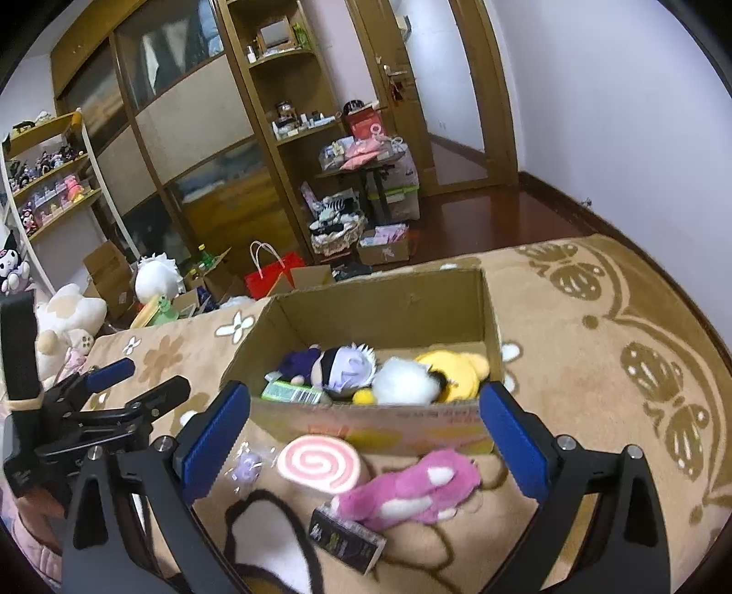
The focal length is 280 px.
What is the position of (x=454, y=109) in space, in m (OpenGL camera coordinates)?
(0.601, 1.313, -1.509)

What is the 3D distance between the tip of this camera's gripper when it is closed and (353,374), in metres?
0.156

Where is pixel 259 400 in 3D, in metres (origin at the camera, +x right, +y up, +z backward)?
(-0.087, -0.080, -0.211)

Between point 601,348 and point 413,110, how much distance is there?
1801 mm

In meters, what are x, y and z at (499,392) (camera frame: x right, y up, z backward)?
(0.050, -0.034, -0.094)

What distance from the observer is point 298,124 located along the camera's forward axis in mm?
1205

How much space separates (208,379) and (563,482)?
1.599 feet

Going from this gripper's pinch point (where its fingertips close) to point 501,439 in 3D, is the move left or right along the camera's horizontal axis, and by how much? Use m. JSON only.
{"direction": "right", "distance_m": 0.048}

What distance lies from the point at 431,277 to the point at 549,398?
0.177 m

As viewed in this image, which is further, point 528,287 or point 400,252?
point 400,252

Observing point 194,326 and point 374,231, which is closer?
point 194,326

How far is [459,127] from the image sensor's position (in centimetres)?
159.3

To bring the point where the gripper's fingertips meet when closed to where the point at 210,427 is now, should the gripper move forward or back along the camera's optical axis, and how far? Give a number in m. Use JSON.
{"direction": "back", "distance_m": 0.055}

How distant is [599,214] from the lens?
1028mm

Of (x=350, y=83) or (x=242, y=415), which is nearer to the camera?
(x=242, y=415)

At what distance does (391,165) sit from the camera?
1.172 meters

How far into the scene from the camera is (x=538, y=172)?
4.948ft

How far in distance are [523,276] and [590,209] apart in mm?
1292

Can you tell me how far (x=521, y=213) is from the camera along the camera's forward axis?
1.462 m

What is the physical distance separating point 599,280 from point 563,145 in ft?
4.584

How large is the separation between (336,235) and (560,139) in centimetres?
140.1

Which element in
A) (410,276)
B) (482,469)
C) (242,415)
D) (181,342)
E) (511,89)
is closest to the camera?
(242,415)

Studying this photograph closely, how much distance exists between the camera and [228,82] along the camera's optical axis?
87.6 centimetres

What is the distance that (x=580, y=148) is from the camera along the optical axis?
0.978 m

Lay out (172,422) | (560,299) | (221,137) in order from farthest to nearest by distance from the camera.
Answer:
(221,137) > (172,422) > (560,299)

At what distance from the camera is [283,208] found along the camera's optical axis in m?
1.305

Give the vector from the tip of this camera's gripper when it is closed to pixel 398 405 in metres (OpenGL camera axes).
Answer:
(0.020, -0.028, -0.041)
